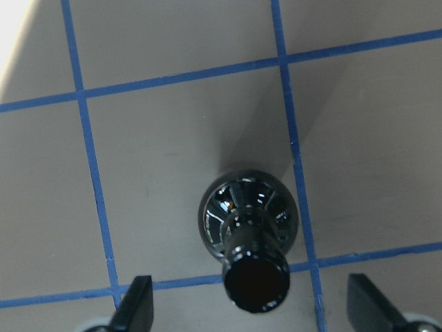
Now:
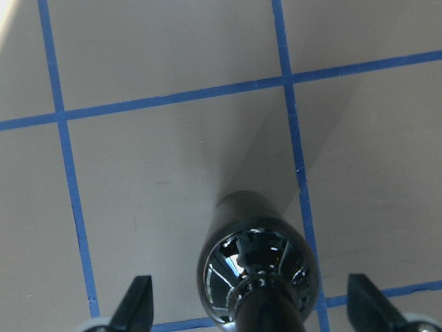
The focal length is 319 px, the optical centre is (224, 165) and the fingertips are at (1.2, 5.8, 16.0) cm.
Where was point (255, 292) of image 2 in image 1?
[243, 227]
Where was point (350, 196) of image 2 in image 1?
[340, 167]
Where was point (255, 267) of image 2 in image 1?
[244, 201]
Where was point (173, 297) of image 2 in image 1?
[181, 256]
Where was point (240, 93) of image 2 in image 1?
[240, 72]
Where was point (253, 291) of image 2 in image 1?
[241, 226]
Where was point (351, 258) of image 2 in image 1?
[340, 223]
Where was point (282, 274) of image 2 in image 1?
[267, 211]
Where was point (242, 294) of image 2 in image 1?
[231, 226]
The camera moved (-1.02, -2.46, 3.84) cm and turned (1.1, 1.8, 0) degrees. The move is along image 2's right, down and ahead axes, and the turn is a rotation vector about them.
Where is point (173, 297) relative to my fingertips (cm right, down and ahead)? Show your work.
Match in image 1: (181, 256)
Lens distortion: small
Without the rotation = (181, 256) rotated by (-1.1, -1.8, 0) degrees = (170, 263)
Parallax in y = 263 − 297 = -34 px
Pixels from centre = 263 − 165 = 98 px
Depth = (focal length × move down − pixels from centre × move ahead) ÷ parallax = (319 × (-2.46) − 98 × 3.84) ÷ (-34) = (-784.74 − 376.32) ÷ (-34) = -1161.06 ÷ (-34) = 34.1 cm
Right of the camera = (x − centre x) × depth ÷ focal length = (173 − 224) × 34.1 ÷ 319 = -5.5 cm
Down from the camera = (y − centre y) × depth ÷ focal length = (297 − 165) × 34.1 ÷ 319 = 14.1 cm
From the fingertips = (right, down, depth) − fingertips = (-5.5, 14.1, 34.1) − (1.2, 5.8, 16.0) = (-6.7, 8.3, 18.1) cm
Would the fingertips close on that exact spot? no
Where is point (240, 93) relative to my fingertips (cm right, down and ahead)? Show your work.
Match in image 1: (240, 72)
Lens distortion: small
Without the rotation = (240, 72) rotated by (-1.1, -1.8, 0) degrees = (230, 79)
Parallax in y = 79 − 93 = -14 px
Pixels from centre = 79 − 165 = -86 px
Depth = (focal length × move down − pixels from centre × move ahead) ÷ parallax = (319 × (-2.46) − (-86) × 3.84) ÷ (-14) = (-784.74 − (-330.24)) ÷ (-14) = -454.5 ÷ (-14) = 32.5 cm
Right of the camera = (x − centre x) × depth ÷ focal length = (240 − 224) × 32.5 ÷ 319 = 1.6 cm
Down from the camera = (y − centre y) × depth ÷ focal length = (93 − 165) × 32.5 ÷ 319 = -7.3 cm
From the fingertips = (right, down, depth) − fingertips = (1.6, -7.3, 32.5) − (1.2, 5.8, 16.0) = (0.4, -13.1, 16.5) cm
Would the fingertips close on that exact spot? no
